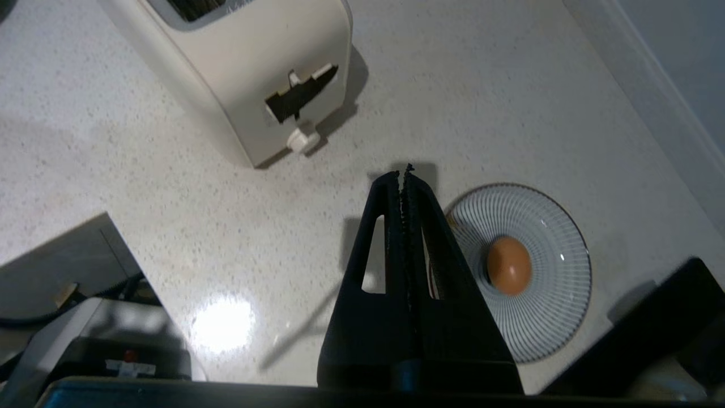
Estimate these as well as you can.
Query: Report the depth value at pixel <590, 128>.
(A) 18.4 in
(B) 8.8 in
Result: (A) 18.4 in
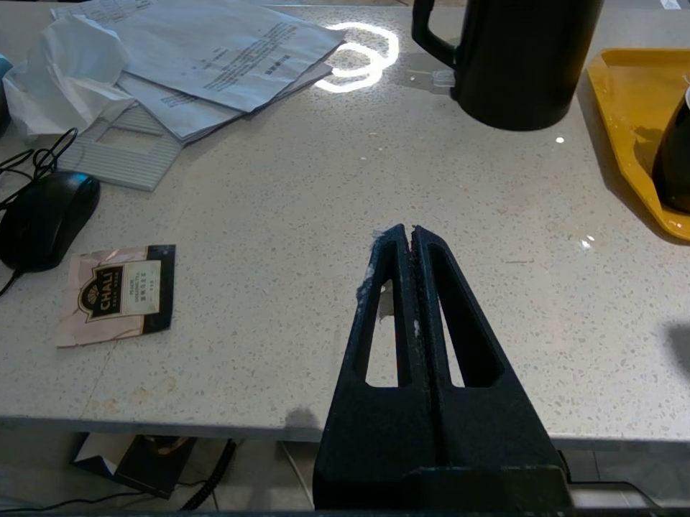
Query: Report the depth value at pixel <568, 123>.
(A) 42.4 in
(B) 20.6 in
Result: (B) 20.6 in
